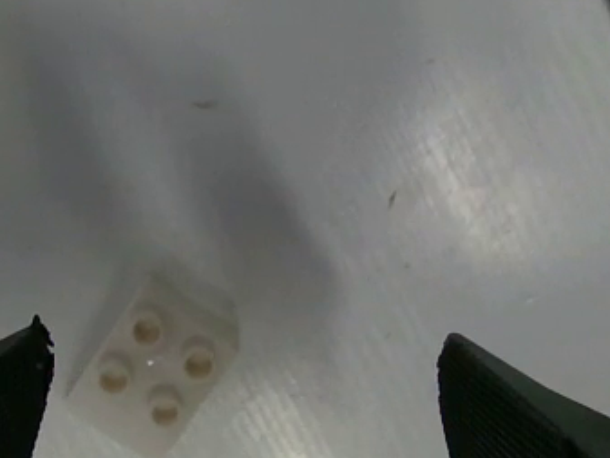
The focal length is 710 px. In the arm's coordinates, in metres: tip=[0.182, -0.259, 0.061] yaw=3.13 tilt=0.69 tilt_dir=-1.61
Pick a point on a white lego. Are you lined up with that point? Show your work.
White lego: at (151, 364)
Where the gripper would land, going straight down: (244, 289)
Offset right in the image ≈ -0.025 m
Offset up in the image ≈ -0.016 m
Image right, in the arm's axes = (cos(yaw), sin(yaw)) = (cos(3.13), sin(3.13)) = (-1.000, 0.012)
Image up, in the arm's axes = (-sin(yaw), cos(yaw)) = (-0.012, -1.000)
Move = offset right × image right + offset up × image up = -0.025 × (-1.000, 0.012) + (-0.016) × (-0.012, -1.000) = (0.025, 0.016) m
Target = tip + move = (0.182, -0.259) + (0.025, 0.016) = (0.207, -0.243) m
Distance to move = √(0.025² + 0.016²) = 0.030 m
Lined up (within 0.02 m)? 0.030 ≥ 0.02, so no
